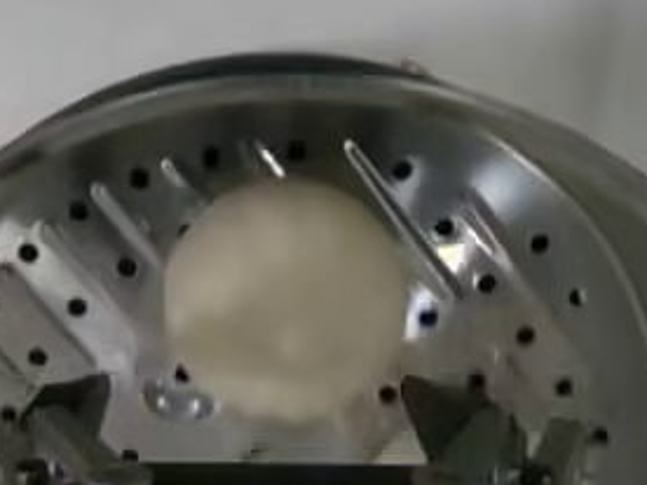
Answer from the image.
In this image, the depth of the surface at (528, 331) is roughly 11 in.
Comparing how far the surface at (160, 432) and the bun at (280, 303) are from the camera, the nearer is the bun at (280, 303).
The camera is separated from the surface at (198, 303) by 9 in.
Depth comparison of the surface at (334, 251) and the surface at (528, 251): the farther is the surface at (528, 251).
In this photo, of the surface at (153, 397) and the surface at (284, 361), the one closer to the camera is the surface at (284, 361).
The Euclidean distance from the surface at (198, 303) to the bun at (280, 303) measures 1 in.
